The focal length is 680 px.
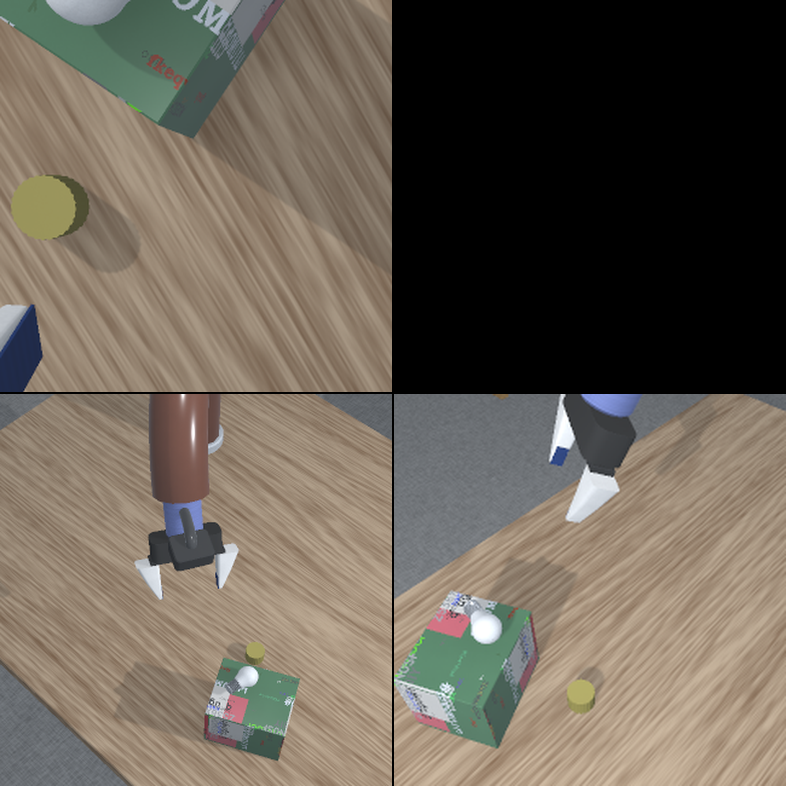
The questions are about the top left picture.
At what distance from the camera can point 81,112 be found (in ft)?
1.170

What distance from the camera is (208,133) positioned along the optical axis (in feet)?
1.143

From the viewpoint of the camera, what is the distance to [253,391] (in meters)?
0.349

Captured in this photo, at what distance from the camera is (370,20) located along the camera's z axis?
336 millimetres

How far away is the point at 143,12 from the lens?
25.5cm

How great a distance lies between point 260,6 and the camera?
0.953 ft
